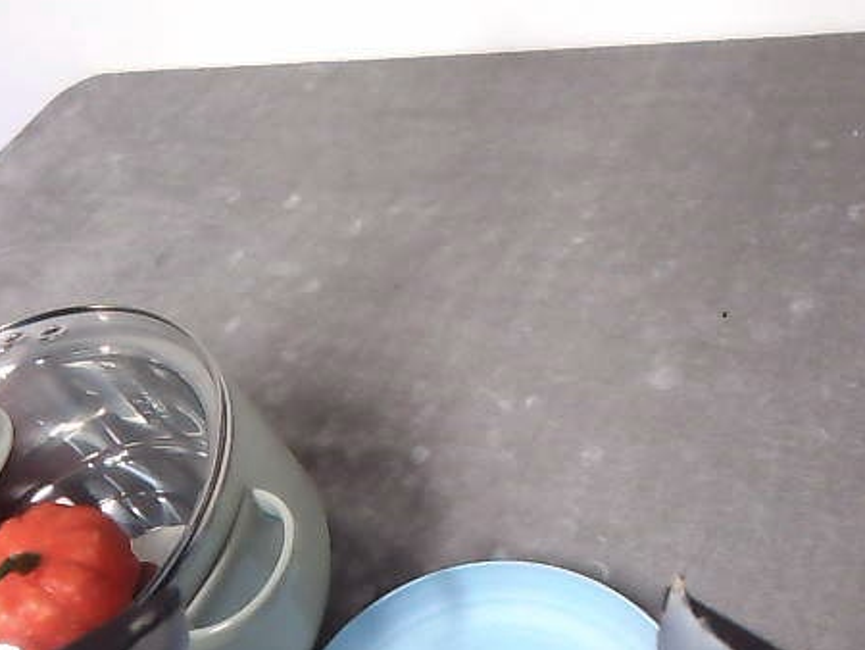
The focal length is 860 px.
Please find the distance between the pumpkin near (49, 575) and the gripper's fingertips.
313mm
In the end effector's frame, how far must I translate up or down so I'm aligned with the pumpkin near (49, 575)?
126mm down
